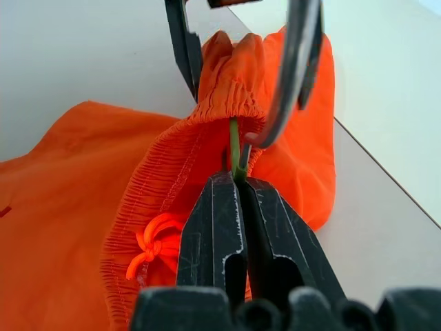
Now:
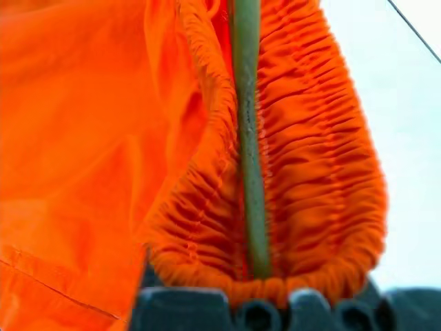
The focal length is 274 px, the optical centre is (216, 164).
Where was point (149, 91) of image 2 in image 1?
hidden
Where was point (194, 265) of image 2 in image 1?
out of view
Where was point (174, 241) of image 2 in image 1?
out of view
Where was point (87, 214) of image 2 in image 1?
out of view
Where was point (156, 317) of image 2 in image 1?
on the gripper
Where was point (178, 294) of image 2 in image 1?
on the gripper
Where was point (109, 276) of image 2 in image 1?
out of view
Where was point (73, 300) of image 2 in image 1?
out of view
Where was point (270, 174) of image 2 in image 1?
out of view
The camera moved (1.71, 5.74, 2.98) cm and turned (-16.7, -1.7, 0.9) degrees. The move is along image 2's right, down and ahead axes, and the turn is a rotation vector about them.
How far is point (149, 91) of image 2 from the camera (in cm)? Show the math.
Match in image 1: hidden, so can't triangulate
Depth ≈ 21.1 cm
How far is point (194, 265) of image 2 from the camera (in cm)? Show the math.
Match in image 1: out of view, so can't triangulate
Depth ≈ 8.9 cm
